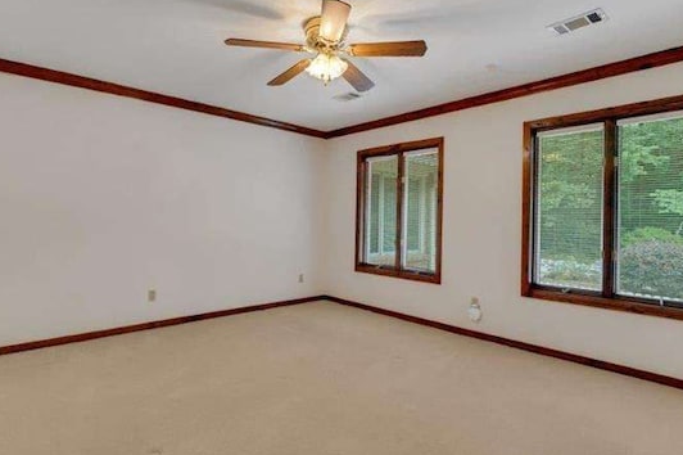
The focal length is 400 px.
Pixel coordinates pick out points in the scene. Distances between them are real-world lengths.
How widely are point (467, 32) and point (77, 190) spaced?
3.76 metres

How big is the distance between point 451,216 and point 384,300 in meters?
1.46

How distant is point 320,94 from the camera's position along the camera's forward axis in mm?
4252

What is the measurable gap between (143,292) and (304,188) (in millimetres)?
2582

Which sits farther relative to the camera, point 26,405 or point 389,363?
point 389,363

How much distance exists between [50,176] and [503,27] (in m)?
4.06

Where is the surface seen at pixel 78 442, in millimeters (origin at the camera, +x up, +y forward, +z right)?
(-1159, 2175, -1417)

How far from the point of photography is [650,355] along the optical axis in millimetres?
3203

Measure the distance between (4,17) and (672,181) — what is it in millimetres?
5065

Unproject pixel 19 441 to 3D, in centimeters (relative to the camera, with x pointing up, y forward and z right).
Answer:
(-115, 217, -173)

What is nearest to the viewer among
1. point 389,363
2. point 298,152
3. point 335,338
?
point 389,363

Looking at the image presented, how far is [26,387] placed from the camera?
2.82 metres

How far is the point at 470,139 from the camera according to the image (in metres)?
4.37

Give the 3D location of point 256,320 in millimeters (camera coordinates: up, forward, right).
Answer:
(-1111, 4814, -1022)

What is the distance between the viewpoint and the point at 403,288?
504cm

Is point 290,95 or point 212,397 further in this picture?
point 290,95

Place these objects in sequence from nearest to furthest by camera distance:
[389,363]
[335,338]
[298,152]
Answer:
[389,363]
[335,338]
[298,152]

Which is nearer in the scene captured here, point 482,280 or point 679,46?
point 679,46

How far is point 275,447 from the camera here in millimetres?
2175

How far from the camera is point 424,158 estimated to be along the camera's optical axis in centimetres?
501

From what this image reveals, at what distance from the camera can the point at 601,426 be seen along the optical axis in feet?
8.12

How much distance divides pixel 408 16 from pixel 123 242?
350cm

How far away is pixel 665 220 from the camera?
3.24 m
